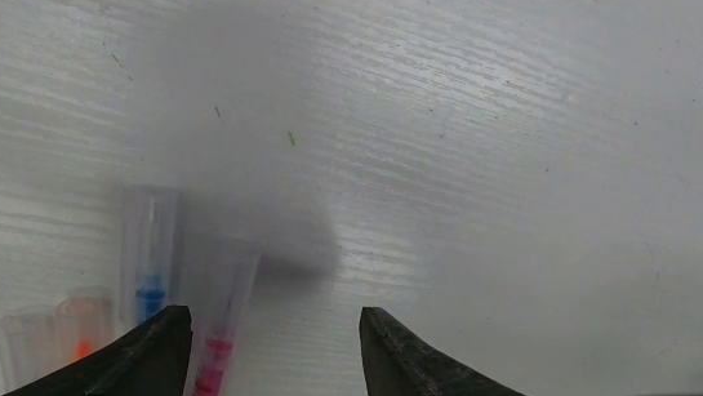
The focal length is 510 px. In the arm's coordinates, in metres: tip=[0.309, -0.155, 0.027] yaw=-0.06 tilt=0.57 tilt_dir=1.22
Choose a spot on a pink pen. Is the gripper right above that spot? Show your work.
Pink pen: at (240, 261)
Where the gripper would land: (267, 295)
Offset right in the picture ≈ -0.008 m
Offset up in the picture ≈ 0.013 m
Picture right, in the arm's axes = (cos(yaw), sin(yaw)) = (cos(-0.06), sin(-0.06)) = (0.998, -0.060)
Picture up, in the arm's axes = (-sin(yaw), cos(yaw)) = (0.060, 0.998)
Move = offset right × picture right + offset up × picture up = -0.008 × (0.998, -0.060) + 0.013 × (0.060, 0.998) = (-0.007, 0.013) m
Target = tip + move = (0.309, -0.155) + (-0.007, 0.013) = (0.302, -0.142) m
Distance to move = √((-0.007)² + 0.013²) = 0.015 m
Lined up (within 0.02 m)? 0.015 < 0.02, so yes
